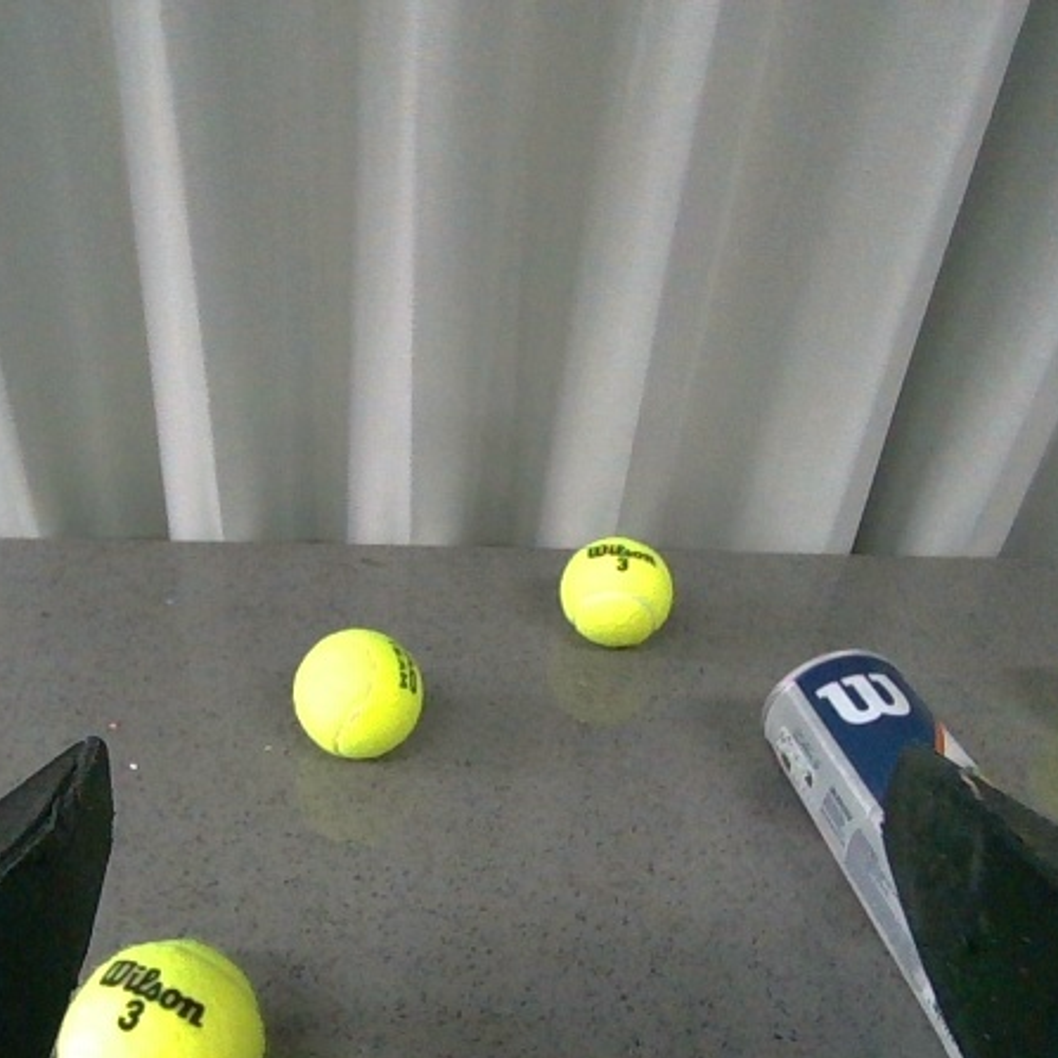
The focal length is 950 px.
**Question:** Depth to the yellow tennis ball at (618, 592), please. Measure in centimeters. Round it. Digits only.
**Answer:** 57

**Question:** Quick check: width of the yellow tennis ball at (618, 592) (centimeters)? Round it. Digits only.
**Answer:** 7

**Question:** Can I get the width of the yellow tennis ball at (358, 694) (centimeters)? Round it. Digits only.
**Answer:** 7

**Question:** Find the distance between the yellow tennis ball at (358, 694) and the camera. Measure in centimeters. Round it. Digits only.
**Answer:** 47

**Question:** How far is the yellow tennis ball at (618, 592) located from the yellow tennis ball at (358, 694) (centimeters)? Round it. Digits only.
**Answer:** 19

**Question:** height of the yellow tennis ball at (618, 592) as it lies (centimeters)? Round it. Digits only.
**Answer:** 6

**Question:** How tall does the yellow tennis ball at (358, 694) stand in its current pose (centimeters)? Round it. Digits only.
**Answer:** 6

